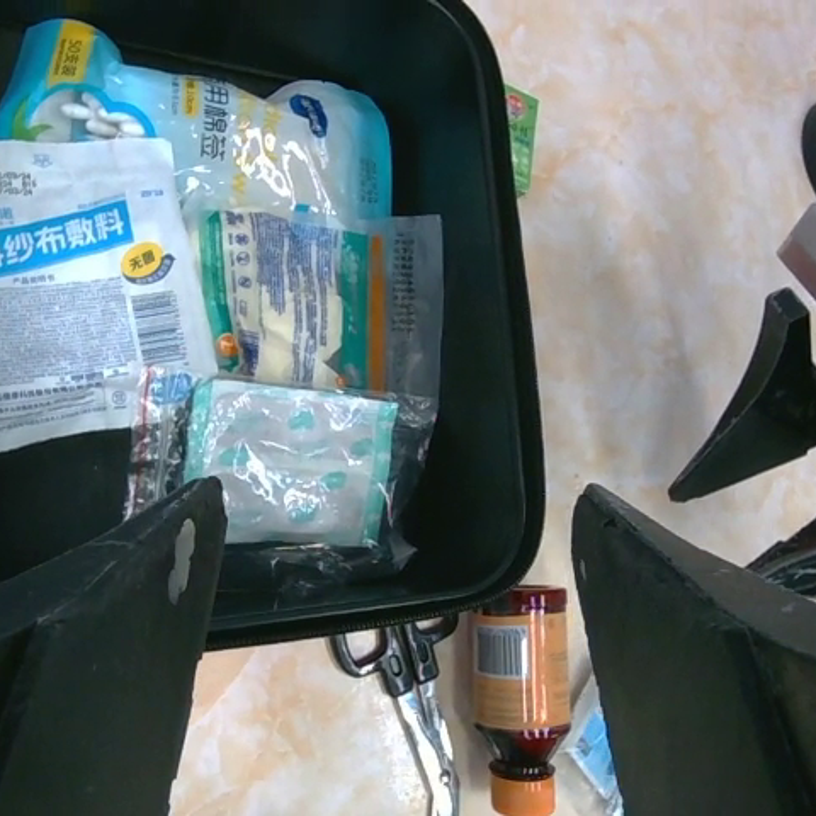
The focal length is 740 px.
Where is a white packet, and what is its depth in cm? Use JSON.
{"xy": [50, 306], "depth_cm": 27.1}
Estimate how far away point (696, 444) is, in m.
0.447
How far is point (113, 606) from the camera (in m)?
0.093
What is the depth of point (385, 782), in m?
0.327
